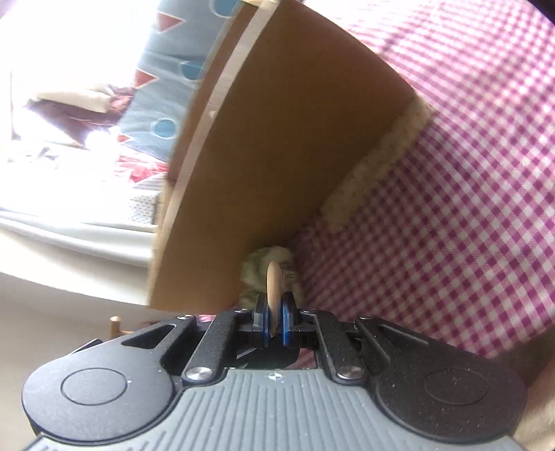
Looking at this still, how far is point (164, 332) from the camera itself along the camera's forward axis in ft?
0.257

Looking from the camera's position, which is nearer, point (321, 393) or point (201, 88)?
point (321, 393)

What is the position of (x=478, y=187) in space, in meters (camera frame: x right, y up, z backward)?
(0.107, 0.026, -0.105)

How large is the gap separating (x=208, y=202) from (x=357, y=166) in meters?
0.115

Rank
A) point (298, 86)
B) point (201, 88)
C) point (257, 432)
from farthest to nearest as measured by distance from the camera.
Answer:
1. point (201, 88)
2. point (298, 86)
3. point (257, 432)

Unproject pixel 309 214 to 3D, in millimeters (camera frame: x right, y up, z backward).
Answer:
(29, 19, -223)

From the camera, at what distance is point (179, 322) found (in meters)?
0.082

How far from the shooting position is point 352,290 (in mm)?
176

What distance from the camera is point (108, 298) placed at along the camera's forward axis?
105.8 centimetres

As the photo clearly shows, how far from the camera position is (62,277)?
3.126ft

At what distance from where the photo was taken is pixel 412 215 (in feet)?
0.470

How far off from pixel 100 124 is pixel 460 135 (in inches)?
61.99

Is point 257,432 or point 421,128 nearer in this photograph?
point 257,432

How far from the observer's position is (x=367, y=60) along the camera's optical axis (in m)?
0.119

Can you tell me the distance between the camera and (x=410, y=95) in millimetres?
140

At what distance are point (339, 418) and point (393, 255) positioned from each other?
0.127m

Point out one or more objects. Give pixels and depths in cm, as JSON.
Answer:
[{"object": "checked cloth", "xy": [468, 208], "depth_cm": 11.0}, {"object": "cardboard box wall", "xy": [278, 156], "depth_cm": 16.9}]

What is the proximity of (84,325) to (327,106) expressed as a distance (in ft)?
5.654
